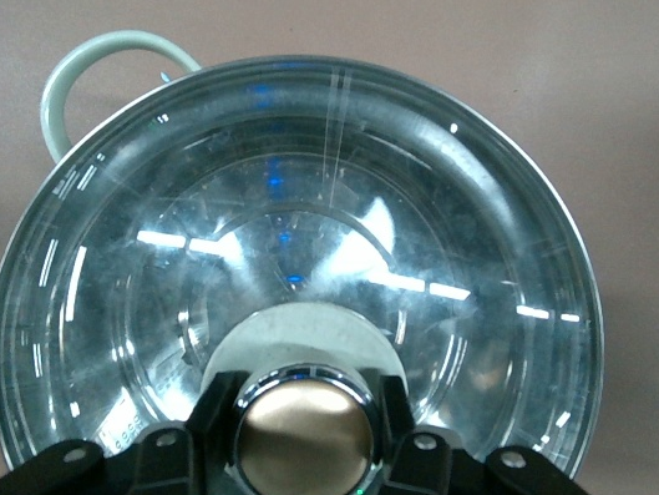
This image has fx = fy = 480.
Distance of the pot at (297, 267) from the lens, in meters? 0.235 meters or so.
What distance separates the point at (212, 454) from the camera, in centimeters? I'd estimate 13.1 centimeters.
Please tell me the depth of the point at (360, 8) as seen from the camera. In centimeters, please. The depth is 31.4 centimeters.
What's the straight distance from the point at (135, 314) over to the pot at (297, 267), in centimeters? Straight line: 7.6 centimeters.
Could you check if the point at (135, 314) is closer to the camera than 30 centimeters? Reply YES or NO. YES
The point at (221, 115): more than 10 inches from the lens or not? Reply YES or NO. NO
